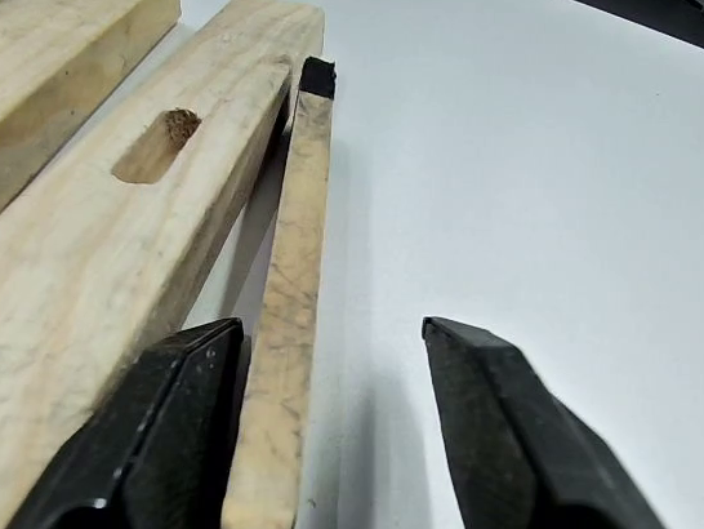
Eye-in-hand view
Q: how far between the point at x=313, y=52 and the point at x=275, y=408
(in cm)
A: The distance is about 17.0 cm.
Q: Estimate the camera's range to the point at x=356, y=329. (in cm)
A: Its depth is about 12.0 cm.
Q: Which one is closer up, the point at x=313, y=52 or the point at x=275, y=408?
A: It's the point at x=275, y=408.
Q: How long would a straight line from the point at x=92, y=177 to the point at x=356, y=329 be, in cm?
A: roughly 8.2 cm
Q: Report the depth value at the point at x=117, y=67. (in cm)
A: Its depth is about 16.7 cm.
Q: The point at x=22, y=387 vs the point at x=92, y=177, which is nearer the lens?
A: Pretty sure it's the point at x=22, y=387.
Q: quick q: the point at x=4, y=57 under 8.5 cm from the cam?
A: No.
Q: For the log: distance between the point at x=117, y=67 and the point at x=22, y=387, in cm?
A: Estimated: 14.9 cm.
